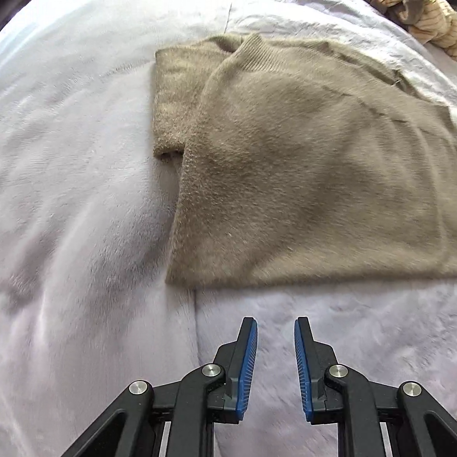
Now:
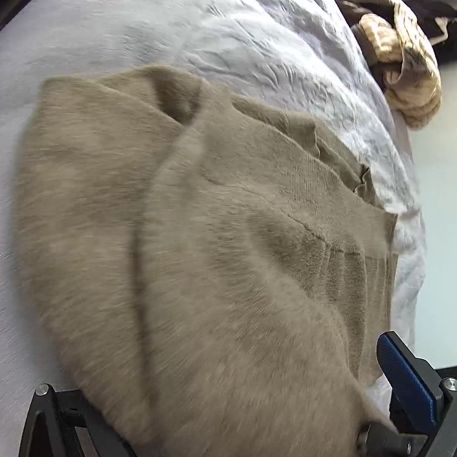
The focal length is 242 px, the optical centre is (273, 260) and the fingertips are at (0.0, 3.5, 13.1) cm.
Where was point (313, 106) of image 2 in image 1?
[329, 38]
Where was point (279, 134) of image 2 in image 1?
[301, 49]
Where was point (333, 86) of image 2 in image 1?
[341, 25]
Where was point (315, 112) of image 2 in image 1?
[331, 41]
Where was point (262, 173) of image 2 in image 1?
[288, 65]
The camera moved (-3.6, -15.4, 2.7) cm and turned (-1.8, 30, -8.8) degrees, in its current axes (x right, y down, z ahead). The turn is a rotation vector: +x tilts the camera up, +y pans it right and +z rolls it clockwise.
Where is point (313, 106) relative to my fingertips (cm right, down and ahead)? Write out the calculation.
In image 1: (329, 38)
Lens distortion: too large to triangulate
Estimated depth ≈ 20.5 cm
Right of the camera ≈ 4.1 cm
Down from the camera ≈ -15.5 cm
From the fingertips = (right, down, depth) − fingertips = (4.1, -15.5, 20.5) − (0.0, 3.5, 13.1) = (4.1, -19.0, 7.4) cm
Is that point where the fingertips would close? no
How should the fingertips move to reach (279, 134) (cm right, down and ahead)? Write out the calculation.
In image 1: (301, 49)
Lens distortion: too large to triangulate
Estimated depth ≈ 16.4 cm
Right of the camera ≈ 0.5 cm
Down from the camera ≈ -9.5 cm
From the fingertips = (right, down, depth) − fingertips = (0.5, -9.5, 16.4) − (0.0, 3.5, 13.1) = (0.5, -13.0, 3.3) cm
Is that point where the fingertips would close? no
